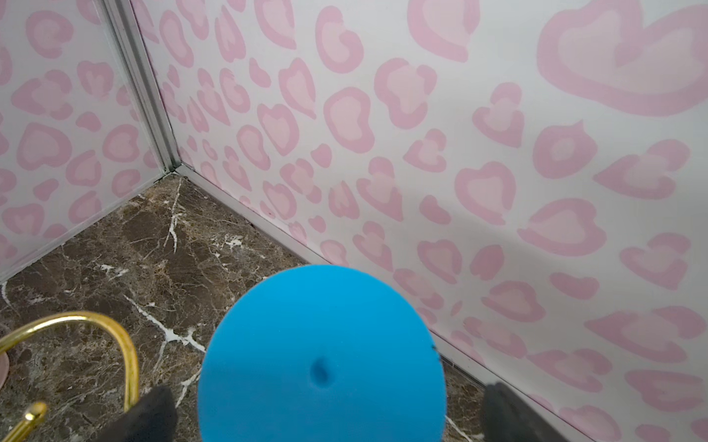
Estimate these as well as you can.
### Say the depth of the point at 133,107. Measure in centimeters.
56.6 cm

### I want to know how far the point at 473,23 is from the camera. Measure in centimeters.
26.1 cm

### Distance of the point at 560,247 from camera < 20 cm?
no

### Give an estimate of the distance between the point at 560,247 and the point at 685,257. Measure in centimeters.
8.0 cm

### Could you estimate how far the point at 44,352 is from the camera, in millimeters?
401 mm

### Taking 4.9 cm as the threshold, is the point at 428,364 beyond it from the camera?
yes

